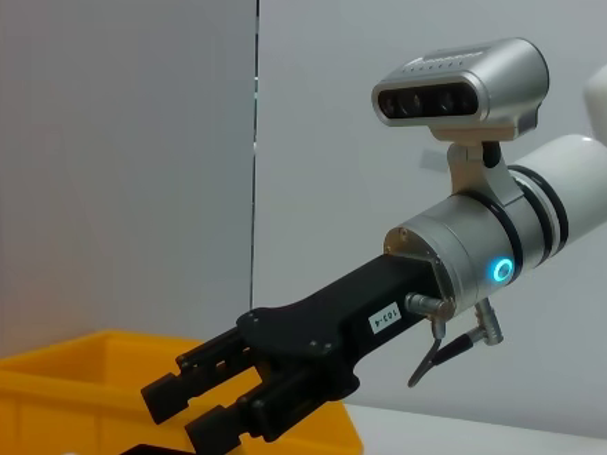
Tell me how far into the scene point (264,446) sits, measured from the camera. No need to be exact.
Approximately 593 millimetres
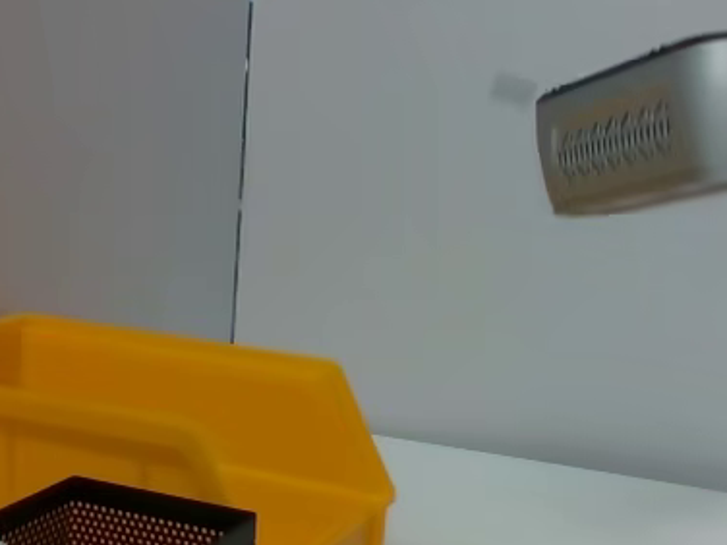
Tell me how far into the scene point (385,489) sits, measured from the camera. No need to be exact.
Approximately 556 millimetres
